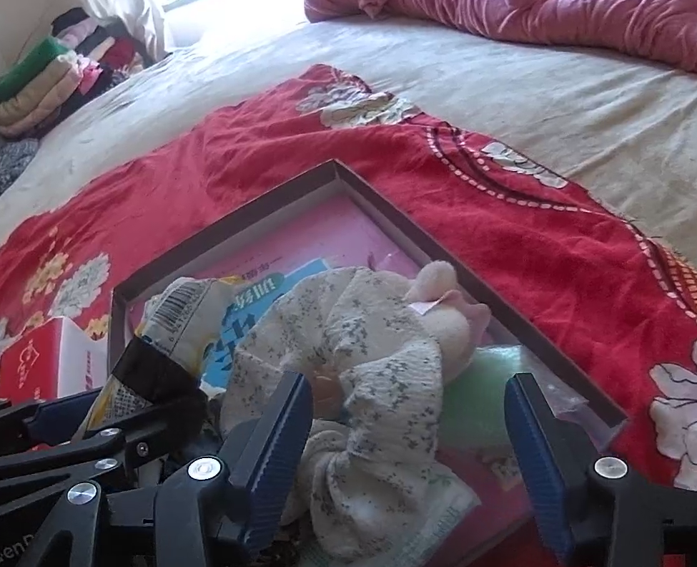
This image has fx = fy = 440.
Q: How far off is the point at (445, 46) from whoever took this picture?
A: 620 mm.
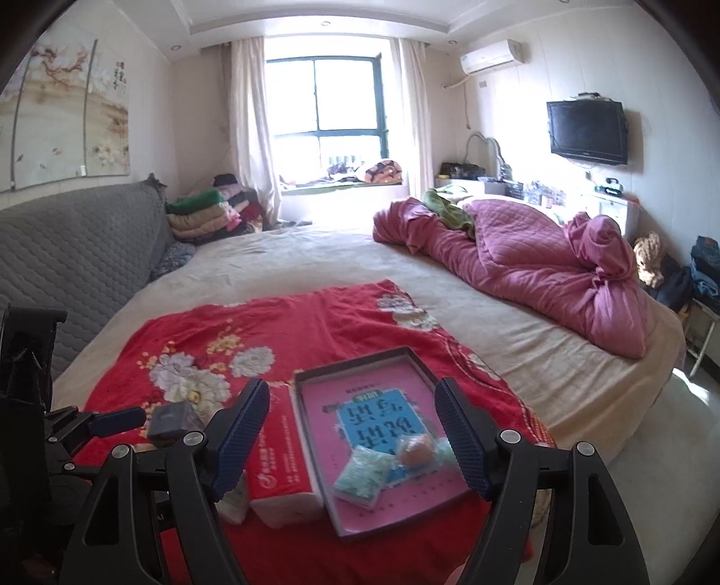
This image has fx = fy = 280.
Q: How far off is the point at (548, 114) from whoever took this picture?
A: 1483 mm.
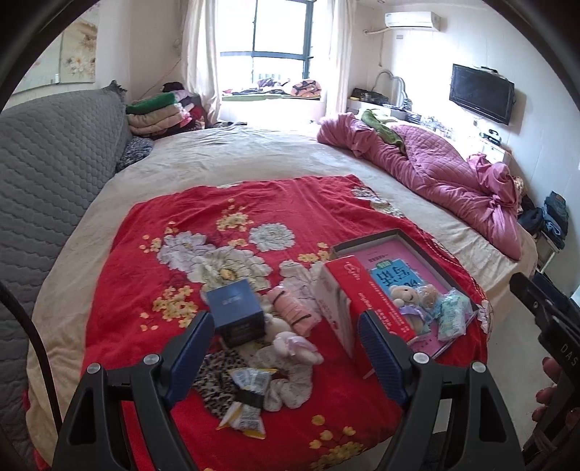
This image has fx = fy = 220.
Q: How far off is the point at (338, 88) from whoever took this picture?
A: 2387 mm.
